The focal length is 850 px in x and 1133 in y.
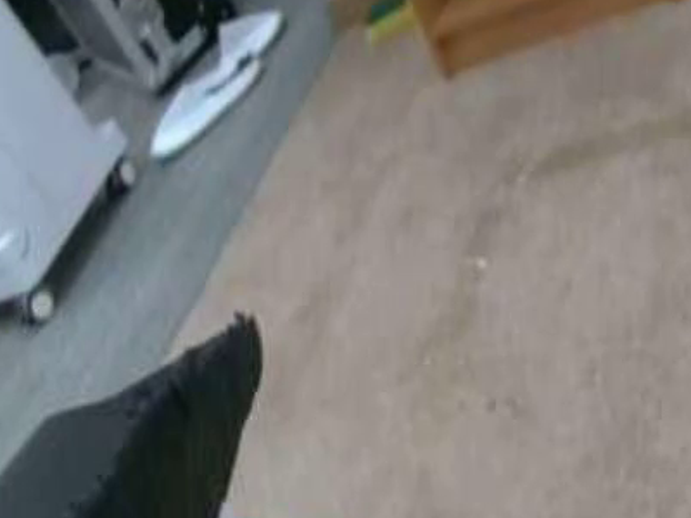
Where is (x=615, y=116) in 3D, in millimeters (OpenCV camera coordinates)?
(337, -136, 1026)

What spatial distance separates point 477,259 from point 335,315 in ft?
0.687

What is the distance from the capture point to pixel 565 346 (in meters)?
0.838

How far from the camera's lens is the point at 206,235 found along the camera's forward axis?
4.996ft

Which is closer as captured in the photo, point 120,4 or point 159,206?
point 159,206

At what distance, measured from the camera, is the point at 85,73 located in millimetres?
2200

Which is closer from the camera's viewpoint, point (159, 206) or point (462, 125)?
point (462, 125)

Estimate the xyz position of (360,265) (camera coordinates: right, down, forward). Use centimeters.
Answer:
(2.5, 0.7, 117.4)

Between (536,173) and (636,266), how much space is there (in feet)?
0.777

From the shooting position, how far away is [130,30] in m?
2.091

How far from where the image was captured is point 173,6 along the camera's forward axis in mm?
2123

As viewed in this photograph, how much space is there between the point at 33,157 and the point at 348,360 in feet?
2.954

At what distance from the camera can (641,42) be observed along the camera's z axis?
3.591ft

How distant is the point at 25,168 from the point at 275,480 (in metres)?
0.915

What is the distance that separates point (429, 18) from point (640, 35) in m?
0.340

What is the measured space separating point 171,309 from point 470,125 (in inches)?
21.15

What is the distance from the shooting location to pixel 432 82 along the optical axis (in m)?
1.377

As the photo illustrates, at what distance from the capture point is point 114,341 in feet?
4.872

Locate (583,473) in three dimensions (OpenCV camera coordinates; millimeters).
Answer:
(212, 145, 727)

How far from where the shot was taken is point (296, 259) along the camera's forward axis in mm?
1287

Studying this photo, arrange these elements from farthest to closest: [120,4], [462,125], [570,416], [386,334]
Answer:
[120,4]
[462,125]
[386,334]
[570,416]

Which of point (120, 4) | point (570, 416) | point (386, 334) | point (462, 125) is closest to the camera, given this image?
point (570, 416)
